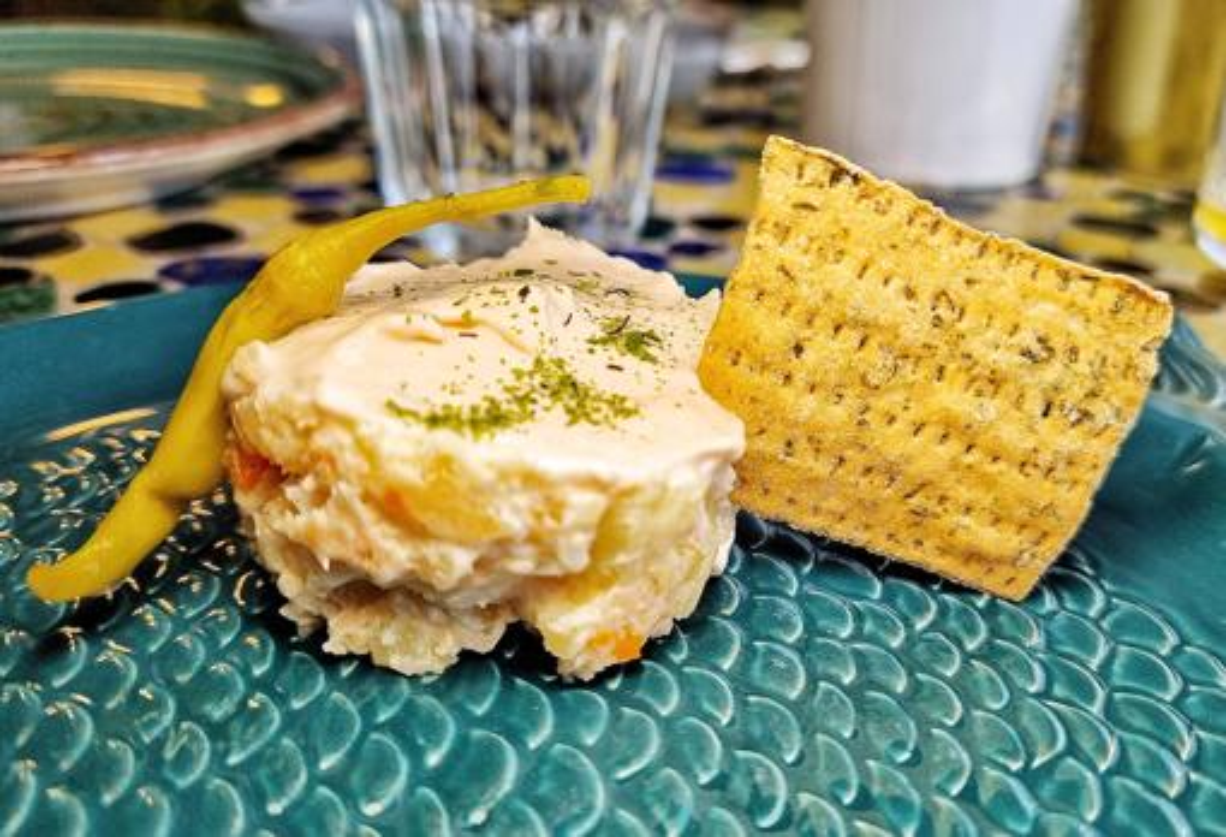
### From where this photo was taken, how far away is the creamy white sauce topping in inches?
11.9

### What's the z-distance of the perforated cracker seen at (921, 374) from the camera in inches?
12.3

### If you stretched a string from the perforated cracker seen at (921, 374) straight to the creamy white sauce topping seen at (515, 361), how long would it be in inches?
2.4

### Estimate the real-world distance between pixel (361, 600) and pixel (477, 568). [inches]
0.8

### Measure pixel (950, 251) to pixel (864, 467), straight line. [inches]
1.4

